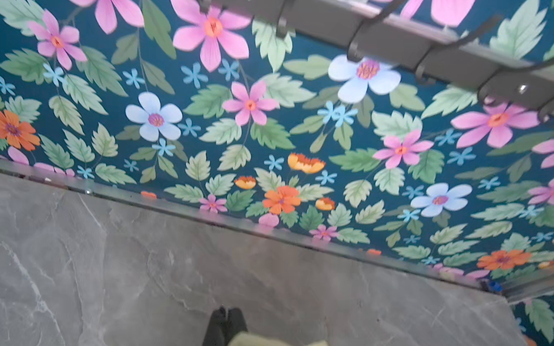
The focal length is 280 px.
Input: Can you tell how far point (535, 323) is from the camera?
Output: Roughly 0.722 metres
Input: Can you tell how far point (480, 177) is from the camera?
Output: Roughly 0.498 metres
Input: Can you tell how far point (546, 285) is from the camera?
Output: Roughly 0.703 metres
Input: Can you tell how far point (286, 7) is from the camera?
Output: Roughly 0.262 metres
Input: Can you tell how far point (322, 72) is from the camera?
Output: Roughly 0.359 metres
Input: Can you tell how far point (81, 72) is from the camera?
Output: Roughly 0.341 metres
